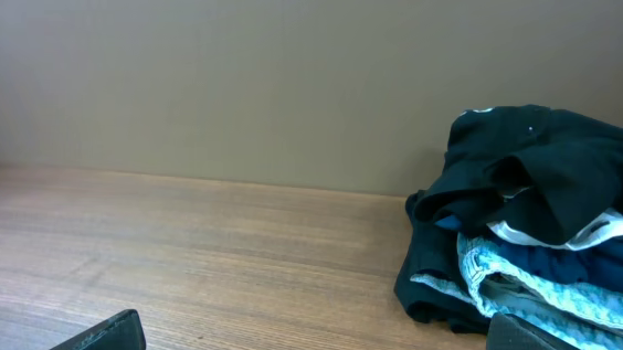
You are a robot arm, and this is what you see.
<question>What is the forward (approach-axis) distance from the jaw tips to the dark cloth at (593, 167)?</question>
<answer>approx. 19 cm</answer>
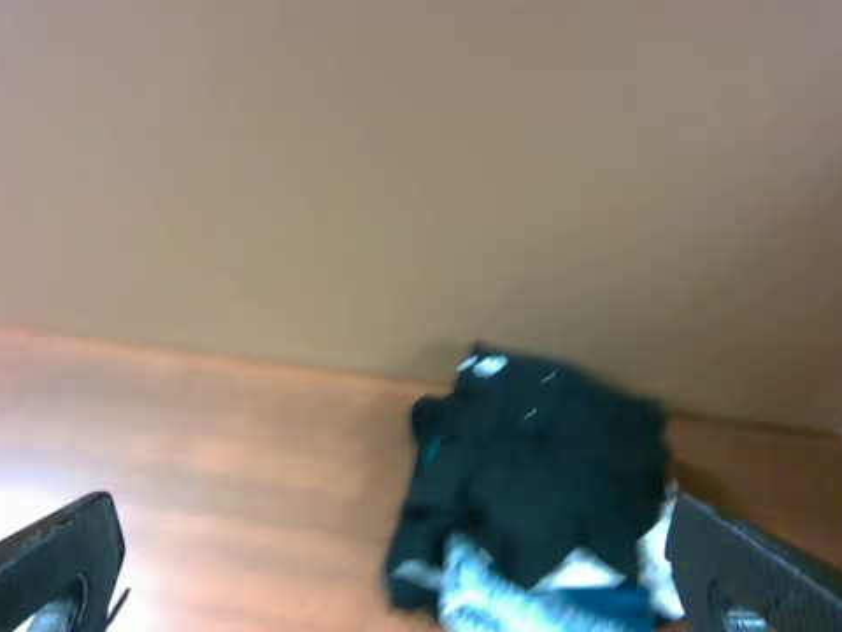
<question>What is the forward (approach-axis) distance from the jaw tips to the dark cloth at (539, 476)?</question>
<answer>approx. 32 cm</answer>
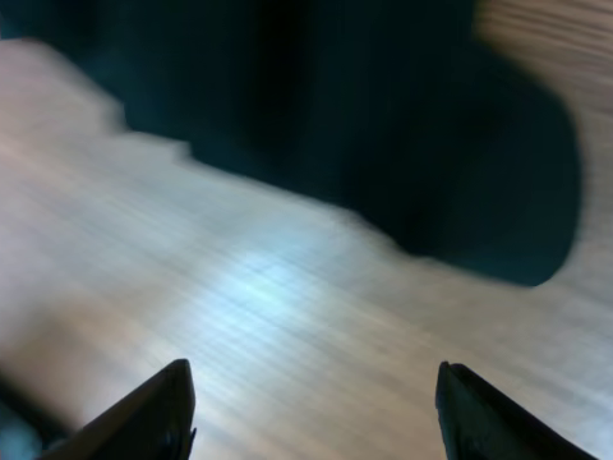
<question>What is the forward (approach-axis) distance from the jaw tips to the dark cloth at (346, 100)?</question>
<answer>approx. 11 cm</answer>
